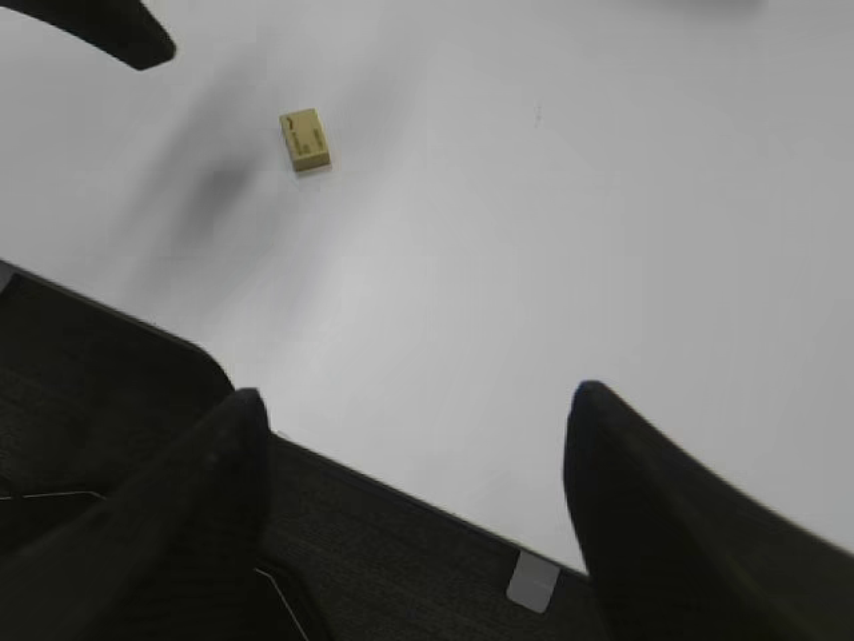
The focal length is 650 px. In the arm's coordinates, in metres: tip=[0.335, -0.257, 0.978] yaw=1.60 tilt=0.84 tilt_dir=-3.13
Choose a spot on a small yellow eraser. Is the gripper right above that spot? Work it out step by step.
Small yellow eraser: pixel (300, 126)
Going straight down, the gripper lands at: (406, 563)
Offset right in the picture ≈ -0.061 m
Offset up in the picture ≈ 0.209 m
Picture right, in the arm's axes = (cos(yaw), sin(yaw)) = (cos(1.60), sin(1.60)) = (-0.029, 1.000)
Picture up, in the arm's axes = (-sin(yaw), cos(yaw)) = (-1.000, -0.029)
Move = offset right * picture right + offset up * picture up = -0.061 * (-0.029, 1.000) + 0.209 * (-1.000, -0.029) = (-0.207, -0.067) m
New position = tip + move = (0.335, -0.257) + (-0.207, -0.067) = (0.128, -0.324) m
Length of the move = sqrt((-0.207)^2 + (-0.067)^2) = 0.218 m
Lined up (within 0.02 m)? 0.218 >= 0.02, so no
